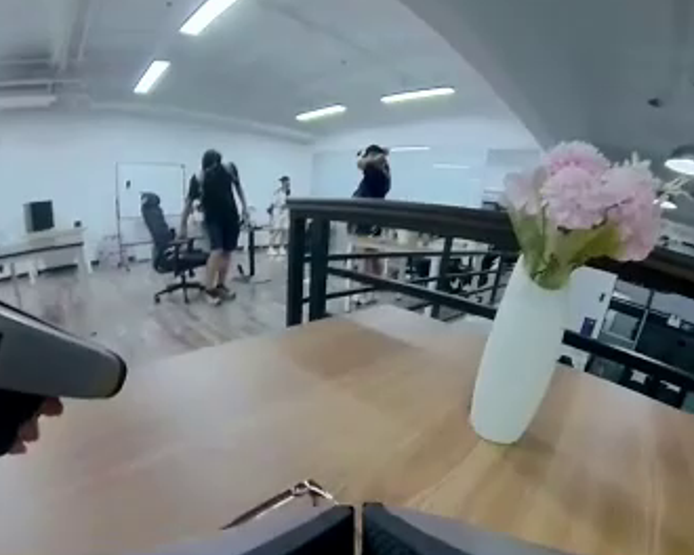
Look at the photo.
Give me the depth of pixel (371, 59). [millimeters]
about 4093 mm
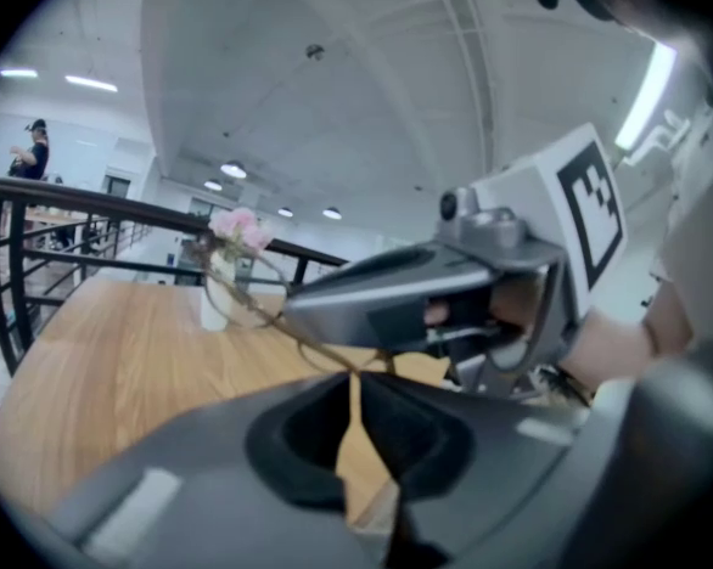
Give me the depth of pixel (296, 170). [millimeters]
about 4404 mm
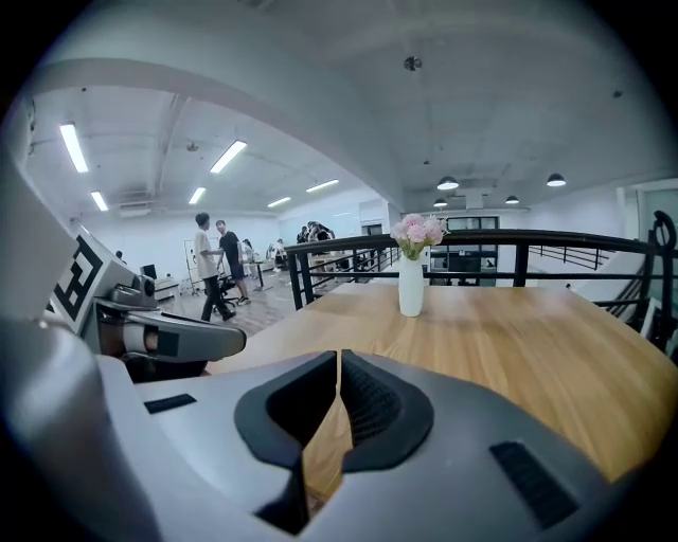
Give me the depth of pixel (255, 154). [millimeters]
about 2882 mm
